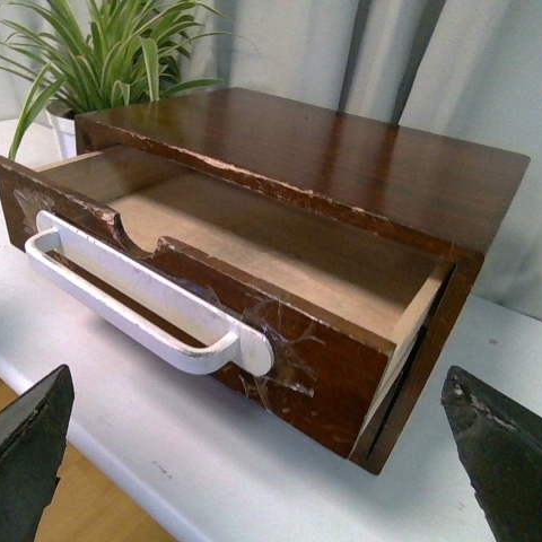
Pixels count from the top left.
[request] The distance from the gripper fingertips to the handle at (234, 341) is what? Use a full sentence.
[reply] The gap from the gripper tips to the handle at (234, 341) is around 13.9 cm.
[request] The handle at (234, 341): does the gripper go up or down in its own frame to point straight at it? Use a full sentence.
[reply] To aim directly at the handle at (234, 341), the end effector must shift, in its own frame, down.
